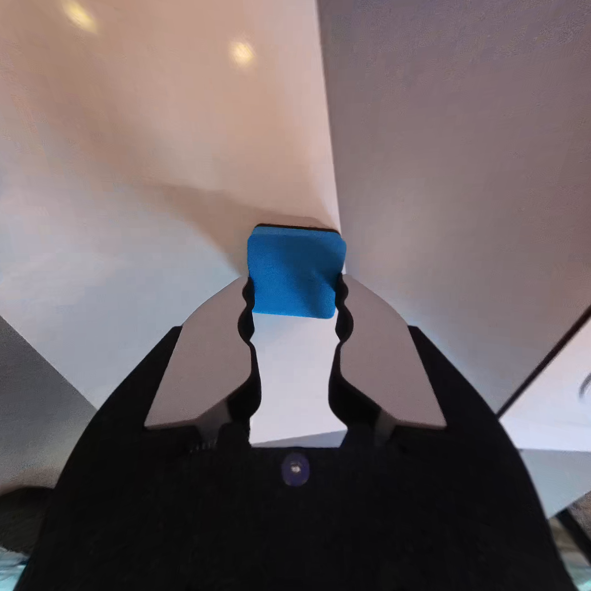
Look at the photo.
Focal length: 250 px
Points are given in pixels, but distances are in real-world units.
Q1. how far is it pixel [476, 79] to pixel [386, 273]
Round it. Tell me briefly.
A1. Close to 0.10 m.

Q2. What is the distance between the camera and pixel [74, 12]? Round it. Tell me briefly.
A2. Somewhere near 0.10 m.

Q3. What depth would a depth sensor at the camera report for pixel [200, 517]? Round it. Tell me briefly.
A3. It's 0.04 m away.

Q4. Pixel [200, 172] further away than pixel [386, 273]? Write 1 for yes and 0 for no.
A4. 0

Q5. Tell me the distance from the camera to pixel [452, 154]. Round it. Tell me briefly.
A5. It's about 0.12 m away.

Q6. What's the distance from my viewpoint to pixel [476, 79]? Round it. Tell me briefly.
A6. The camera is 0.11 m from pixel [476, 79].

